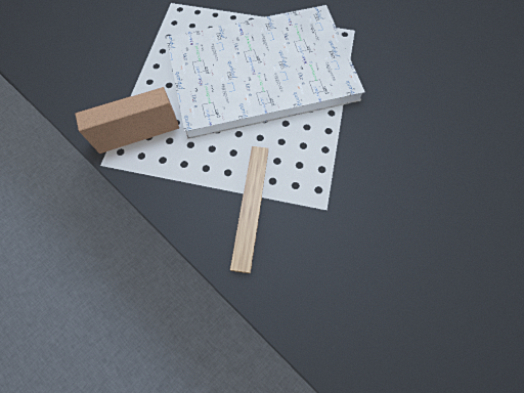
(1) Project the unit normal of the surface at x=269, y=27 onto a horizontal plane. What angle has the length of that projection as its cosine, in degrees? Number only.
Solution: 90
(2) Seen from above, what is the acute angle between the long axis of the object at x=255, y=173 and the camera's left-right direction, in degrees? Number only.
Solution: 82
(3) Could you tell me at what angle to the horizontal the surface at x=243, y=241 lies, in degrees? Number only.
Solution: 0
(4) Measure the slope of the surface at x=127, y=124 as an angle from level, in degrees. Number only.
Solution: 90
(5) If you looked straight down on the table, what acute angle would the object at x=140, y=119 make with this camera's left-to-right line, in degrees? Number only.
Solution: 21
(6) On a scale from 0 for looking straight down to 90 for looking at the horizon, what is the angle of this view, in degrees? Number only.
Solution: 22
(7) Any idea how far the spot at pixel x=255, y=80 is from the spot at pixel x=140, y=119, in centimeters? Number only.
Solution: 16
